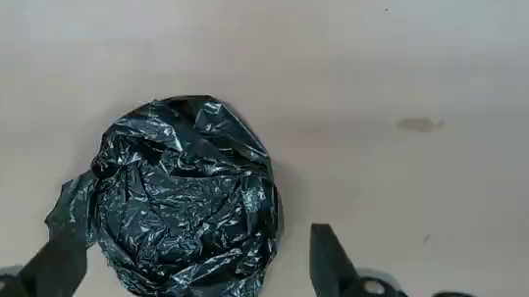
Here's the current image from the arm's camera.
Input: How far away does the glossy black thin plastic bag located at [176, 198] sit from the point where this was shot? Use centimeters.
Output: 63.5 cm or so.
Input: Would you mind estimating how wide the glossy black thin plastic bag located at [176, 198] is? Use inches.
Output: About 12.9 in across.
